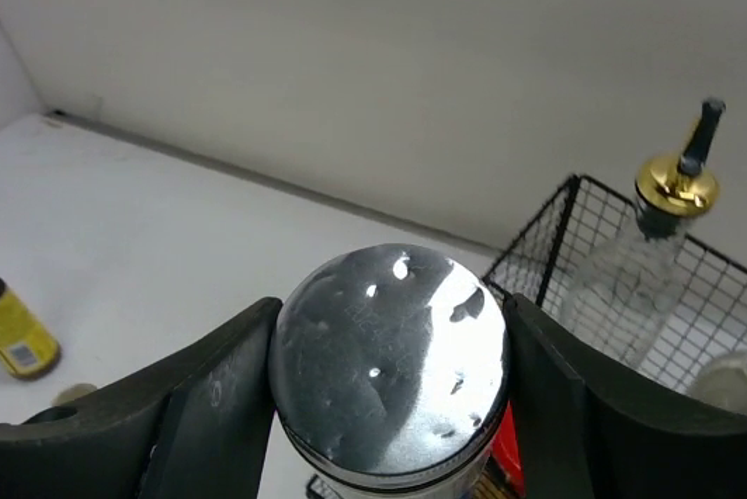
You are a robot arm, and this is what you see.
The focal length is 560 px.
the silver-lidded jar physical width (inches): 2.1
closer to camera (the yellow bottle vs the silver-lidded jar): silver-lidded jar
